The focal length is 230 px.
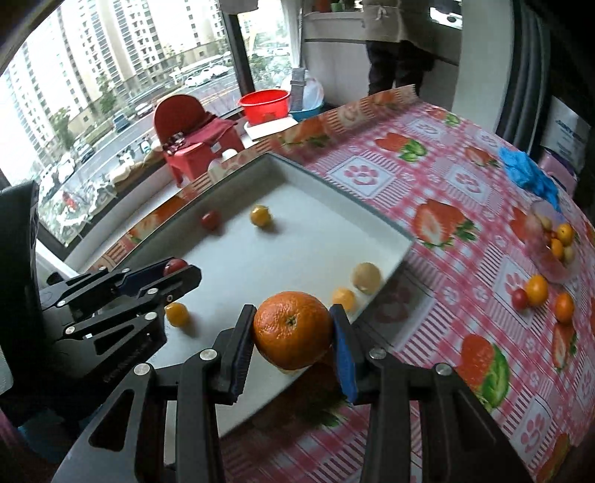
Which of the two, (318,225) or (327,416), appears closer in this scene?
(327,416)

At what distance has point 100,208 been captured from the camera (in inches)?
40.72

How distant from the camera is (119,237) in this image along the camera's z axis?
1126mm

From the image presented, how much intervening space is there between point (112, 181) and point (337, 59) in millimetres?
1683

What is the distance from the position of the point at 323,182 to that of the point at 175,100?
3.994 feet

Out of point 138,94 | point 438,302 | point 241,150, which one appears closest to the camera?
point 438,302

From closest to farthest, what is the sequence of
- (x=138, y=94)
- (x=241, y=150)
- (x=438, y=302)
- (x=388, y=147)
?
(x=438, y=302) → (x=388, y=147) → (x=241, y=150) → (x=138, y=94)

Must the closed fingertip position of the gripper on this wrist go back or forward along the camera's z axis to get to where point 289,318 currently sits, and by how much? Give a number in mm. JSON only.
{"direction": "back", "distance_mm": 33}

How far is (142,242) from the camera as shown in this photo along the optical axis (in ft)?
0.727

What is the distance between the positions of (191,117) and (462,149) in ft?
4.121

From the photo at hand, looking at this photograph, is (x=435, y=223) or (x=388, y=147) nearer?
(x=435, y=223)

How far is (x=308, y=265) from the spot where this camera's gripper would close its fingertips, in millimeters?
94

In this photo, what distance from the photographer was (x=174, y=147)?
0.973 meters

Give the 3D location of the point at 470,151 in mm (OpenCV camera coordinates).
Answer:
(347, -200, 309)

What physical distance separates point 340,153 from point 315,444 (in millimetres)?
361

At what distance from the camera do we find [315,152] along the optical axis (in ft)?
1.070

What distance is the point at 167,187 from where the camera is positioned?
1.302 metres

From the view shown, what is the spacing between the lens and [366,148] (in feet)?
1.066

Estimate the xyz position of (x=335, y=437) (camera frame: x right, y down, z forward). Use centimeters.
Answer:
(3.5, 14.4, 13.4)

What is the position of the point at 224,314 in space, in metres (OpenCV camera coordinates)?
(-0.062, 0.056, 0.200)

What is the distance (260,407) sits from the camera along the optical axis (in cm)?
12.8

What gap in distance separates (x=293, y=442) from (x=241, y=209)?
0.252 meters

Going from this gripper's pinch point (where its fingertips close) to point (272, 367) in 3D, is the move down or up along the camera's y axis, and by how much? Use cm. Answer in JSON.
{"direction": "down", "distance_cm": 5.6}

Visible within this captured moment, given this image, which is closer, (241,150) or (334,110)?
(334,110)

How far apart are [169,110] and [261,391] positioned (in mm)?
1334

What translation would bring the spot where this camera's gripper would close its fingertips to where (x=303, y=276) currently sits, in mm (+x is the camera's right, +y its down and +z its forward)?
(10, -15, 84)

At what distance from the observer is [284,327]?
95mm
